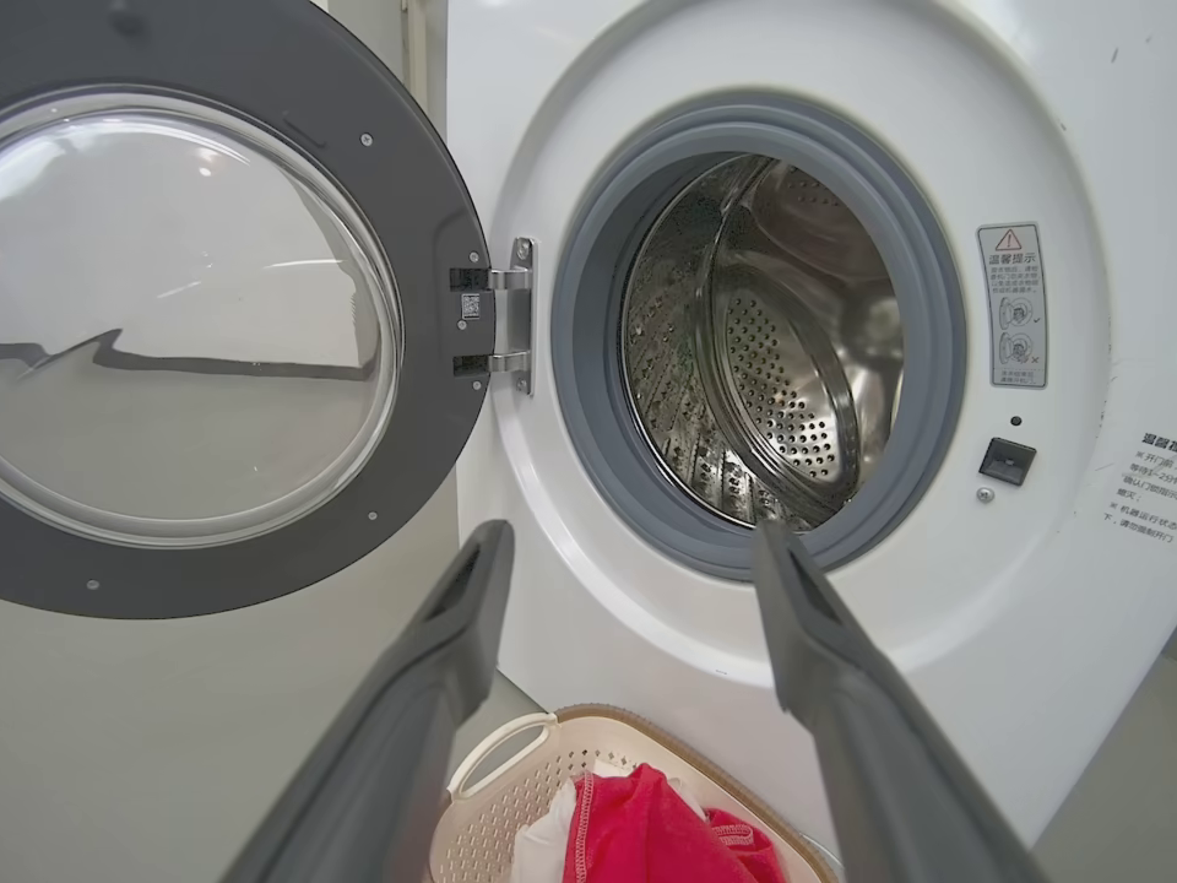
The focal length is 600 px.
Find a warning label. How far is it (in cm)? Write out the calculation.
Position in the image: (1008, 243)
Opposite edges: (1007, 225), (1024, 386)
Size in the image = √((1024 - 1007)² + (386 - 225)²) = 162 px
Real size ≈ 8.2 cm
Distance from the camera = focal length · real size / size in the image = 600 · 8.2 / 162 = 30.4 cm
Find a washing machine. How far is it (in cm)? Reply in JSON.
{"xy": [942, 200], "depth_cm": 31.0}
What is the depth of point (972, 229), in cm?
30.5
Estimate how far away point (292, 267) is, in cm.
41.4
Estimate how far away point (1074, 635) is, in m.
0.302
